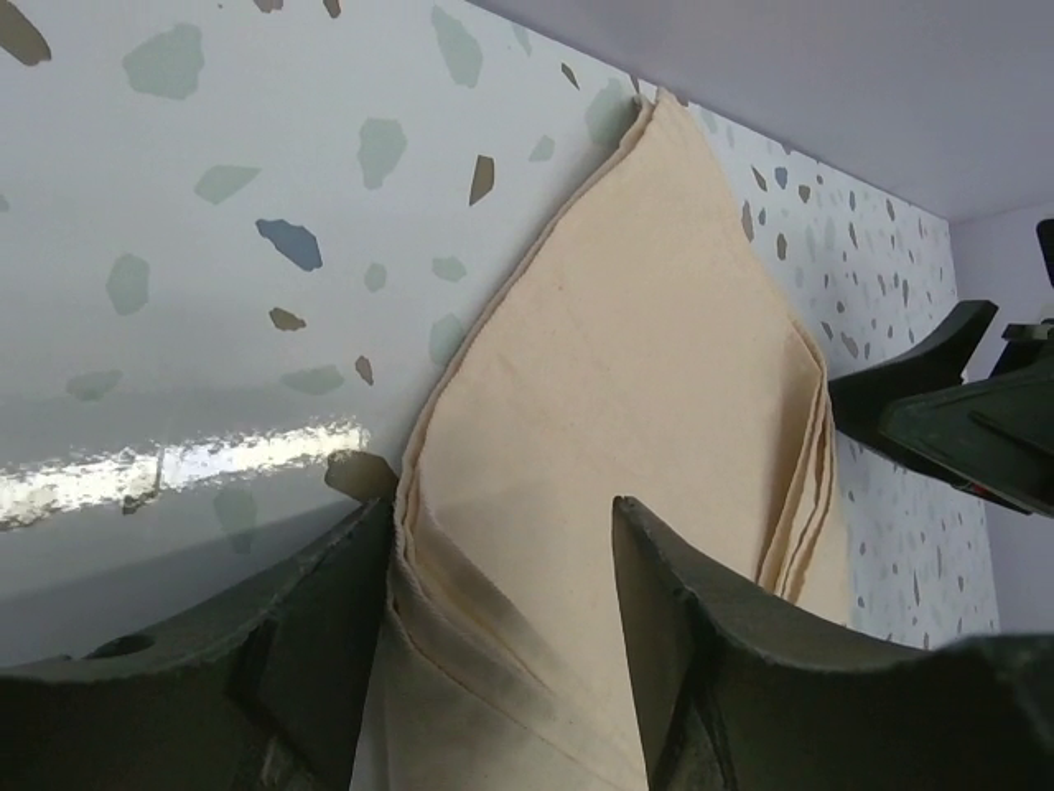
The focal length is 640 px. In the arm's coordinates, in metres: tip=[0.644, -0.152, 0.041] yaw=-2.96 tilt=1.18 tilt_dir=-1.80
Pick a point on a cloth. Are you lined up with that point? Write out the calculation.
Cloth: pixel (638, 363)
Where the gripper would land, going straight down: (446, 506)
Gap right in the picture: about 0.082 m
Gap up in the picture: about 0.051 m
Picture right, in the arm's axes = (cos(yaw), sin(yaw)) = (cos(-2.96), sin(-2.96)) = (-0.984, -0.181)
Picture up, in the arm's axes = (-sin(yaw), cos(yaw)) = (0.181, -0.984)
Move = gap right * picture right + gap up * picture up = 0.082 * (-0.984, -0.181) + 0.051 * (0.181, -0.984) = (-0.071, -0.065) m
New position = tip + move = (0.644, -0.152) + (-0.071, -0.065) = (0.573, -0.217) m
Distance to move = sqrt((-0.071)^2 + (-0.065)^2) = 0.096 m
Lined up (within 0.02 m)? 0.096 >= 0.02, so no
